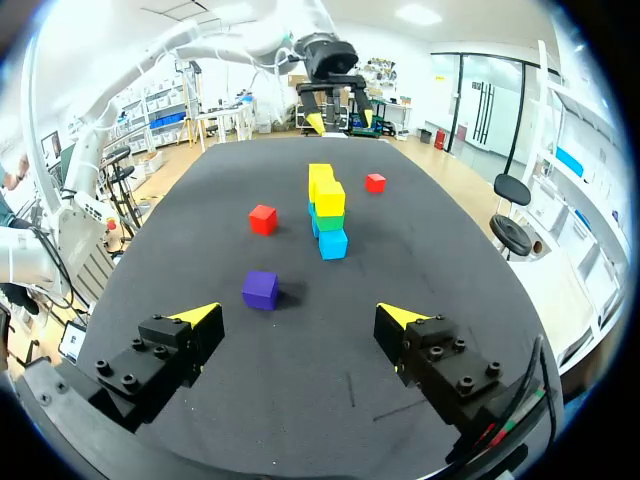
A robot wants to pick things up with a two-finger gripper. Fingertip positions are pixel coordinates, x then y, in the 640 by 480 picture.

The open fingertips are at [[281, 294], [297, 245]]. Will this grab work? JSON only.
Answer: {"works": false, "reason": "finger_hits_object"}

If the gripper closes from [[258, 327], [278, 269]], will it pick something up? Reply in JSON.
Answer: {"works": true}

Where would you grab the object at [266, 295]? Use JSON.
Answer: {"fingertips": [[240, 291], [286, 298]]}

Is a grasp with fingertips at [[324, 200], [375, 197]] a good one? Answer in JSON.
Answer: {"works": false, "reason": "finger_hits_object"}

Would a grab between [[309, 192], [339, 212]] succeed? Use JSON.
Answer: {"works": false, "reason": "too_narrow"}

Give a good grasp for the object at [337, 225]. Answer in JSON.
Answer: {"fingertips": [[294, 202], [350, 199]]}

